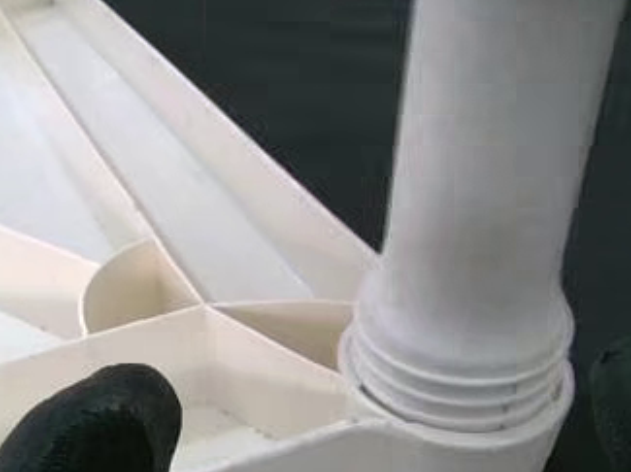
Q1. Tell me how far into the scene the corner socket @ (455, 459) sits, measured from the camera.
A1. Approx. 5.7 inches

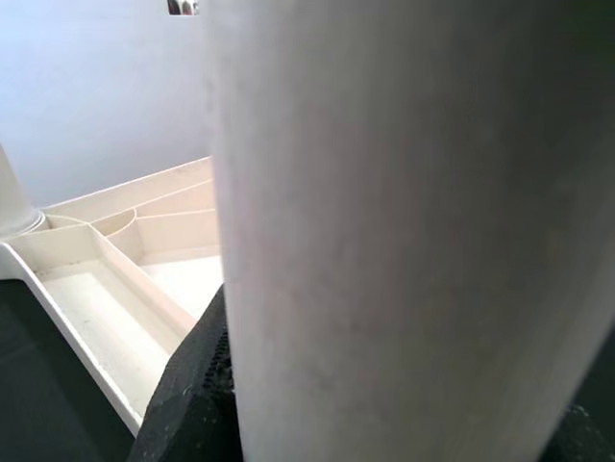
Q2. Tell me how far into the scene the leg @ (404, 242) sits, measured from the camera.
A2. Approx. 1.8 inches

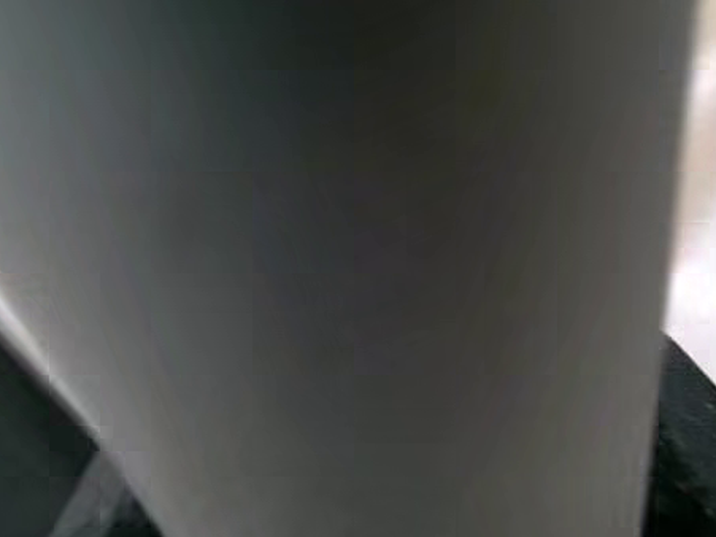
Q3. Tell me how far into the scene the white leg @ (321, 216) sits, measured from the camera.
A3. Approx. 1.9 inches

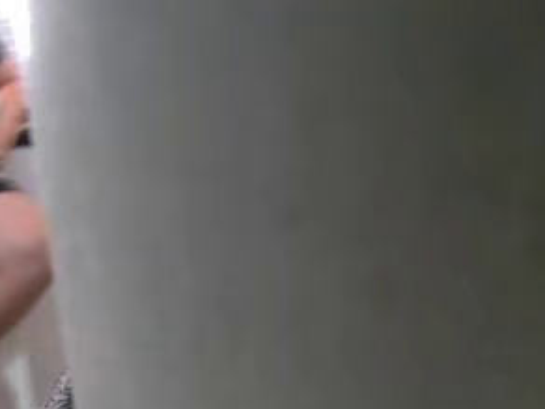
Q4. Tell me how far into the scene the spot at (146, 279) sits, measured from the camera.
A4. Approx. 2.1 inches

